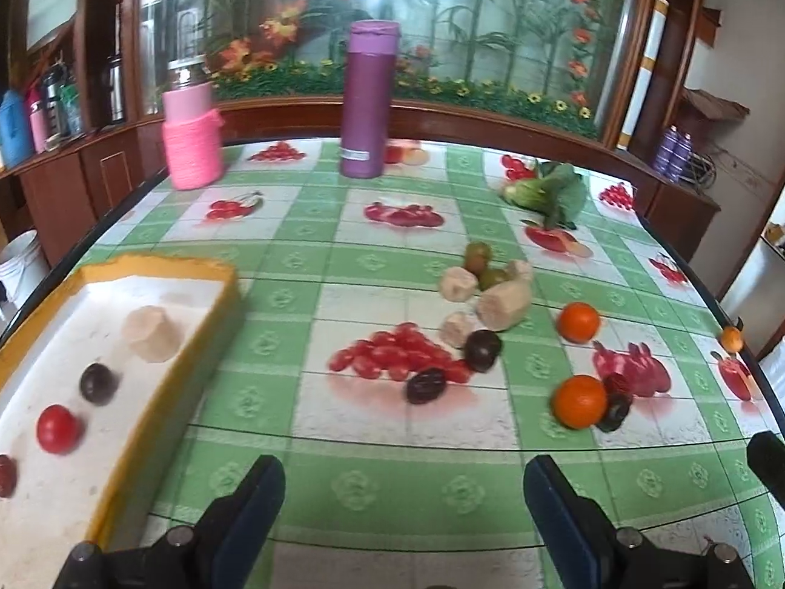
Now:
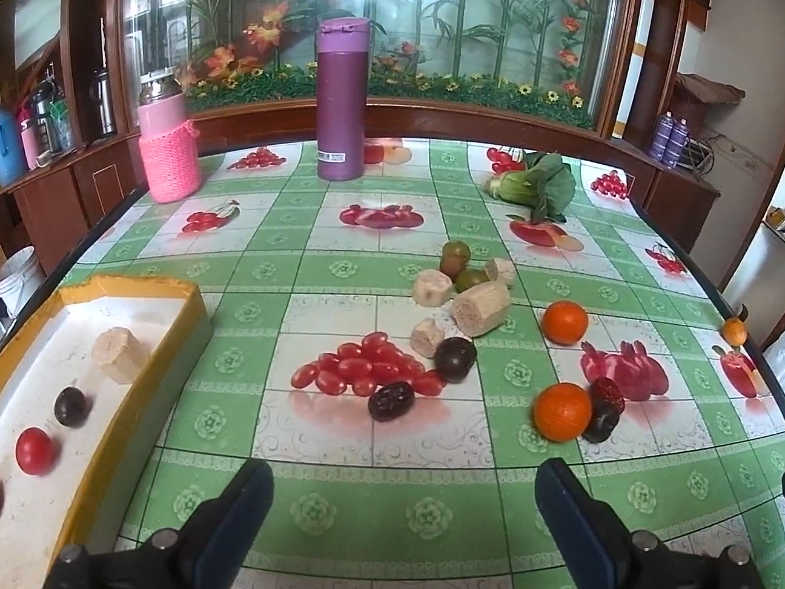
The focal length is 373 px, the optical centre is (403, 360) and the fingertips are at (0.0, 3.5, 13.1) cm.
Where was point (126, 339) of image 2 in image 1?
[161, 317]
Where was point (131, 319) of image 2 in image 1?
[159, 299]
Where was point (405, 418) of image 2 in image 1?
[438, 402]
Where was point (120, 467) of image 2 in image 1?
[155, 444]
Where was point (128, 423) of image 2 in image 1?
[165, 400]
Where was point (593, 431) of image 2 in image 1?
[606, 421]
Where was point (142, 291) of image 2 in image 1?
[175, 272]
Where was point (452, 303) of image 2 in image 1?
[477, 299]
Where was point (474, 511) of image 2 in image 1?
[504, 489]
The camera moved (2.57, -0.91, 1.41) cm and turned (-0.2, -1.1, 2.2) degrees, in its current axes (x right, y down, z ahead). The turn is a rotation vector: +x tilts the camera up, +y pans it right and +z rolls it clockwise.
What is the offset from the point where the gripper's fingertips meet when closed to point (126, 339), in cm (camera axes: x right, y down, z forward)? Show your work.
In image 1: (161, 317)
Lens distortion: too large to triangulate
Depth by eye ~ 19.5 cm
Right of the camera ~ -18.1 cm
Down from the camera ~ -1.4 cm
From the fingertips = (right, down, depth) - fingertips = (-18.1, -1.4, 19.5) - (0.0, 3.5, 13.1) = (-18.1, -4.9, 6.4) cm
Between the fingers? no
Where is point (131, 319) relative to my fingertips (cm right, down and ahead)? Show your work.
In image 1: (159, 299)
Lens distortion: too large to triangulate
Depth by eye ~ 24.2 cm
Right of the camera ~ -22.1 cm
Down from the camera ~ -3.3 cm
From the fingertips = (right, down, depth) - fingertips = (-22.1, -3.3, 24.2) - (0.0, 3.5, 13.1) = (-22.1, -6.8, 11.1) cm
Between the fingers? no
